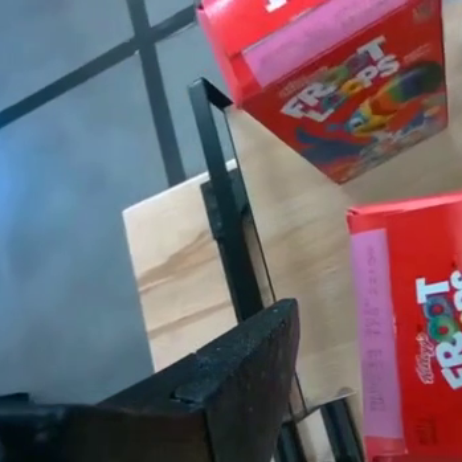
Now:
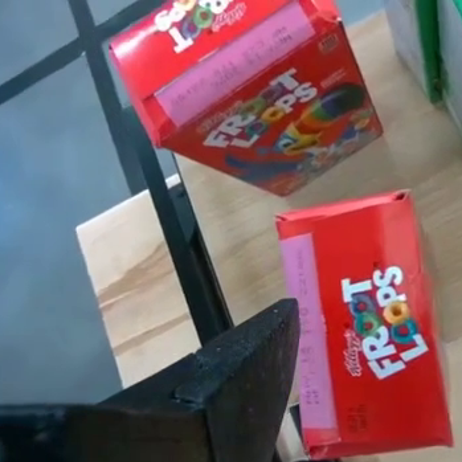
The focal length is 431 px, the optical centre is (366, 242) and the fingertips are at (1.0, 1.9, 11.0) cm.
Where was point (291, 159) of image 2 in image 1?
[357, 142]
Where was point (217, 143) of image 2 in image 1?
[293, 113]
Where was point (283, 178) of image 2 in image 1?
[345, 162]
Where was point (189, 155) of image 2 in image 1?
[265, 122]
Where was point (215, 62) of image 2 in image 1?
[306, 22]
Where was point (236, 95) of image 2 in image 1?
[323, 60]
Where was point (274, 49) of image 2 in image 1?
[369, 12]
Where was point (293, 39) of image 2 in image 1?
[389, 3]
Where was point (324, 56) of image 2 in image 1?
[416, 25]
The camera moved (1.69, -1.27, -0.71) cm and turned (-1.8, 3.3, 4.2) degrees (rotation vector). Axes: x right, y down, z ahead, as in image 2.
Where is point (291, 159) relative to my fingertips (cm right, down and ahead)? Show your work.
Match in image 1: (357, 142)
Lens distortion: small
Corrected for the turn = (357, 142) rotated by (1.8, -3.3, -4.2) degrees = (324, 129)
Shift in x = 324 − 291 = 33 px
Pixels from centre = 324 − 366 = -42 px
Depth = (focal length × move right − pixels from centre × move ahead) / shift = (431 × 1.69 − (-42) × (-0.71)) / 33 = (728.39 − 29.82) / 33 = 698.57 / 33 = 21.2 cm
Right of the camera = (x − centre x) × depth / focal length = (291 − 366) × 21.2 / 431 = -3.7 cm
Down from the camera = (y − centre y) × depth / focal length = (159 − 242) × 21.2 / 431 = -4.1 cm
Offset = (right, down, depth) − fingertips = (-3.7, -4.1, 21.2) − (1.0, 1.9, 11.0) = (-4.7, -6.0, 10.2) cm
Is that point where the fingertips would close? no
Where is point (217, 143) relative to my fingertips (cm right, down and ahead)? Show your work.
Match in image 1: (293, 113)
Lens distortion: small
Corrected for the turn = (293, 113) rotated by (1.8, -3.3, -4.2) degrees = (256, 103)
Shift in y = 103 − 143 = -40 px
Pixels from centre = 103 − 242 = -139 px
Depth = (focal length × move down − pixels from centre × move ahead) / shift = (431 × (-1.27) − (-139) × (-0.71)) / (-40) = (-547.37 − 98.69) / (-40) = -646.06 / (-40) = 16.2 cm
Right of the camera = (x − centre x) × depth / focal length = (217 − 366) × 16.2 / 431 = -5.6 cm
Down from the camera = (y − centre y) × depth / focal length = (143 − 242) × 16.2 / 431 = -3.7 cm
Offset = (right, down, depth) − fingertips = (-5.6, -3.7, 16.2) − (1.0, 1.9, 11.0) = (-6.6, -5.6, 5.2) cm
Is that point where the fingertips would close? no
